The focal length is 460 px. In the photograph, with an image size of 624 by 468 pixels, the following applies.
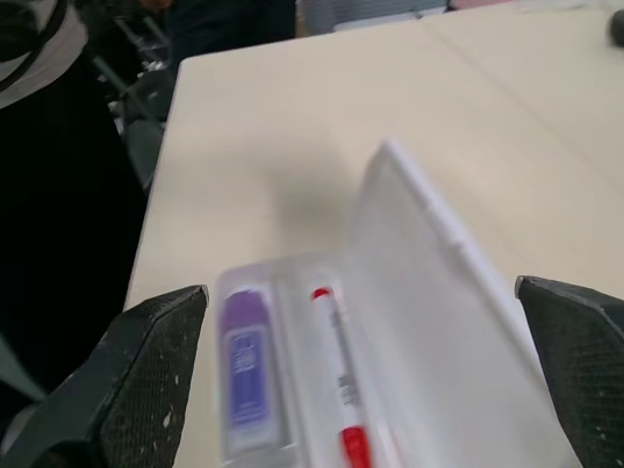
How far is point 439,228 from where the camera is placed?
191 mm

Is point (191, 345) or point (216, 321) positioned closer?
point (191, 345)

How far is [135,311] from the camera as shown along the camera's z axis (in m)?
0.079

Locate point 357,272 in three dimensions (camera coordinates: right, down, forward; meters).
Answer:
(0.028, 0.024, 0.289)

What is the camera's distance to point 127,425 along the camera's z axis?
6.2 centimetres

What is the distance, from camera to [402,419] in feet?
0.732

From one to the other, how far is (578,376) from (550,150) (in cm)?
38.5

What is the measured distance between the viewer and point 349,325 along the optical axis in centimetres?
27.3

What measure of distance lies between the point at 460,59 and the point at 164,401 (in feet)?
1.956

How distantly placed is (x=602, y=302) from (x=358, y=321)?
20.4 centimetres

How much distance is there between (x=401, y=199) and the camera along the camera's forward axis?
230mm

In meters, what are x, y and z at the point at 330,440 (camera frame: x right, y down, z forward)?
(0.009, 0.102, 0.222)

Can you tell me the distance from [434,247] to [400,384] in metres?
0.079

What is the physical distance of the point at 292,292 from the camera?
298mm

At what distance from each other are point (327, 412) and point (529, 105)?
394 mm

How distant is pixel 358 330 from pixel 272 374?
0.058 metres

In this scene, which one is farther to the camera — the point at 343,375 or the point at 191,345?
the point at 343,375

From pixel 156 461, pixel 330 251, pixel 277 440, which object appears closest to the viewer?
pixel 156 461

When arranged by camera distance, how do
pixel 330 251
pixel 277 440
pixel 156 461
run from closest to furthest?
pixel 156 461
pixel 277 440
pixel 330 251

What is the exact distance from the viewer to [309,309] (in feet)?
0.933

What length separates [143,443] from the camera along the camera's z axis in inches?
2.61

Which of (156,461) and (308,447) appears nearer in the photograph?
(156,461)

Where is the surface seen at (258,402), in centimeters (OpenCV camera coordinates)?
(-2.7, 8.4, 22.6)
